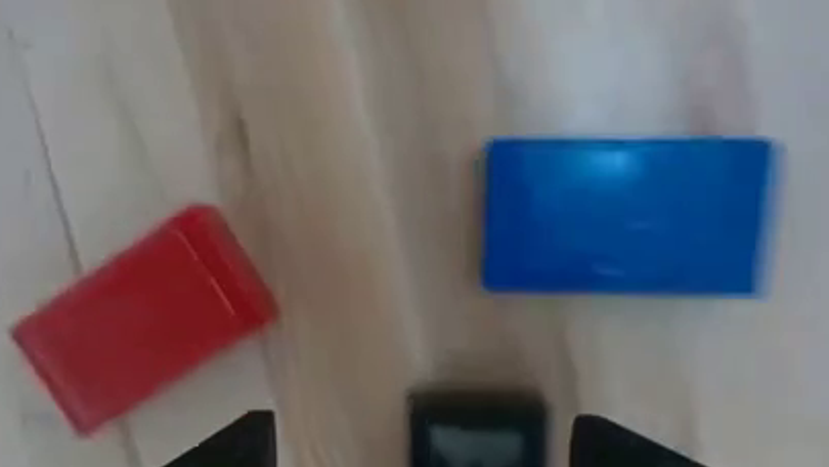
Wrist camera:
### Which has less clearance from the photo's top edge, the red block at (172, 302) or the blue block at (619, 214)?
the blue block

### If the red block at (172, 302) must end up exactly halfway across the photo, which way does it travel, left or right?
right

